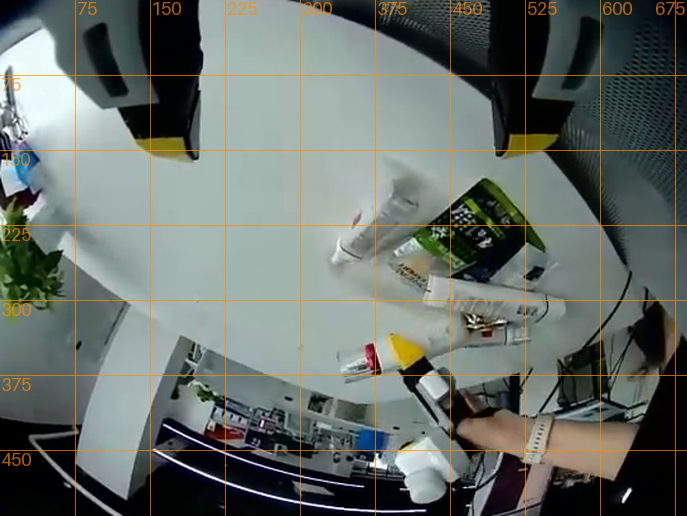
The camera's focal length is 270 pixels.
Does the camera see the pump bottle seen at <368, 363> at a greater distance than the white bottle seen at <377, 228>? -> Yes.
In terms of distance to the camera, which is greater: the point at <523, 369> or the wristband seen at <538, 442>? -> point at <523, 369>
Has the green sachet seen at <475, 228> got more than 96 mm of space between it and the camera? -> Yes.
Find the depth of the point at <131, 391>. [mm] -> 1658
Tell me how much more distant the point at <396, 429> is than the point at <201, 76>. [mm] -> 2157
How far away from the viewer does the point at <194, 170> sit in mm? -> 248
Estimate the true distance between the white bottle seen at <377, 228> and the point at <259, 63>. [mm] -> 166
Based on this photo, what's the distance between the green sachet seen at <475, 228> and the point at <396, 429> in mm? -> 2801
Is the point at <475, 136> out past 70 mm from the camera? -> Yes.
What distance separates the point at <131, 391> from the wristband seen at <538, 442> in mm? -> 2853
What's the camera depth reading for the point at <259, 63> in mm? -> 151
